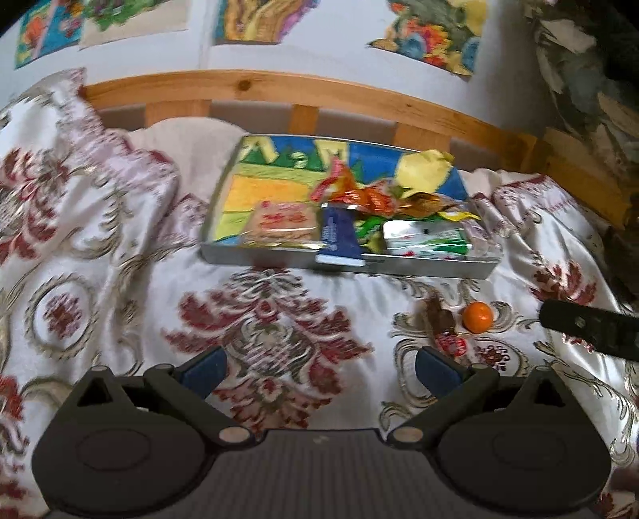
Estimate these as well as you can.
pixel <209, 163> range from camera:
40.3 centimeters.
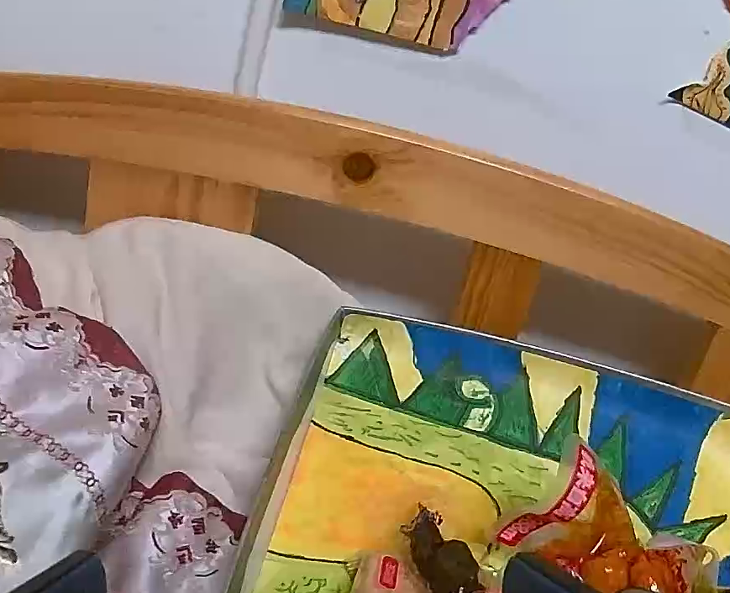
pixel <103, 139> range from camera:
37.8 centimeters.
